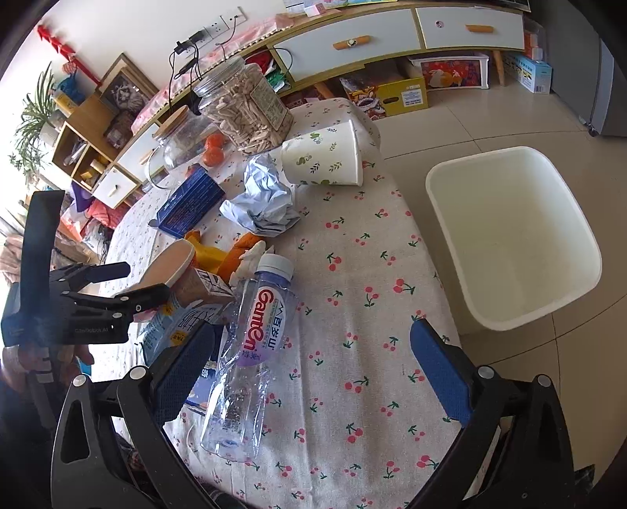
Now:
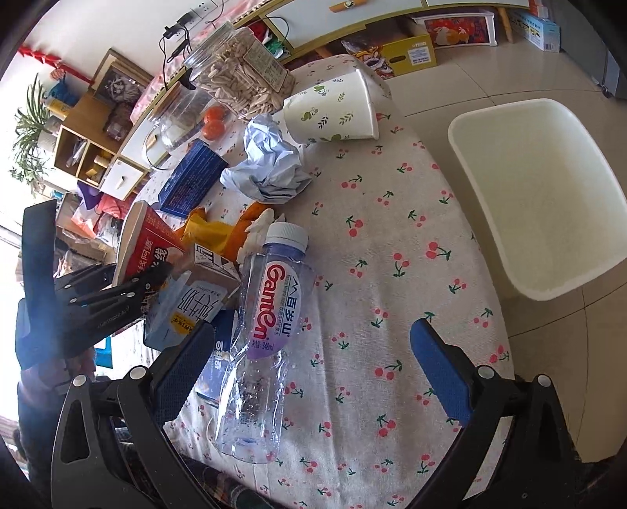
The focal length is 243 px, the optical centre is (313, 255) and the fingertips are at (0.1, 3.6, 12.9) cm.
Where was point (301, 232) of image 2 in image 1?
[288, 264]
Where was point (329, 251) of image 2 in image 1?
[311, 282]
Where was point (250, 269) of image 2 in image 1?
[244, 291]
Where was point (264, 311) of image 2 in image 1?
[254, 327]
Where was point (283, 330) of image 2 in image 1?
[269, 344]
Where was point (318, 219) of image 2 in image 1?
[303, 254]
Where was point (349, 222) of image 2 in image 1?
[330, 258]
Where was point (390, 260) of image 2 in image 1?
[362, 292]
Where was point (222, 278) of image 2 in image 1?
[218, 297]
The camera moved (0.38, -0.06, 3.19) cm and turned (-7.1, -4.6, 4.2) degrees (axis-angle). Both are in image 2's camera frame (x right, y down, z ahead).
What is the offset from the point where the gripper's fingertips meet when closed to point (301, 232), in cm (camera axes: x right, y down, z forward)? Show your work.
In image 1: (288, 264)
Lens distortion: small
Without the rotation = (288, 264) rotated by (7.1, 4.6, -4.2) degrees = (307, 235)
Shift in x = 307 - 301 = 6 px, too small to triangulate
Depth by eye ≈ 17.8 cm
Right of the camera = (x - centre x) * depth / focal length = (301 - 313) * 17.8 / 243 = -0.9 cm
Down from the camera = (y - centre y) * depth / focal length = (232 - 255) * 17.8 / 243 = -1.7 cm
Offset = (right, down, depth) - fingertips = (-0.9, -1.7, 17.8) - (0.1, 3.6, 12.9) = (-1.0, -5.3, 4.9) cm
Between the fingers? no
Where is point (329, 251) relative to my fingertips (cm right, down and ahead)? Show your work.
In image 1: (311, 282)
Lens distortion: small
Without the rotation = (311, 282) rotated by (7.1, 4.6, -4.2) degrees = (331, 251)
Shift in x = 331 - 329 = 2 px, too small to triangulate
Depth by eye ≈ 19.4 cm
Right of the camera = (x - centre x) * depth / focal length = (329 - 313) * 19.4 / 243 = 1.3 cm
Down from the camera = (y - centre y) * depth / focal length = (251 - 255) * 19.4 / 243 = -0.3 cm
Offset = (right, down, depth) - fingertips = (1.3, -0.3, 19.4) - (0.1, 3.6, 12.9) = (1.2, -3.9, 6.5) cm
Between the fingers? no
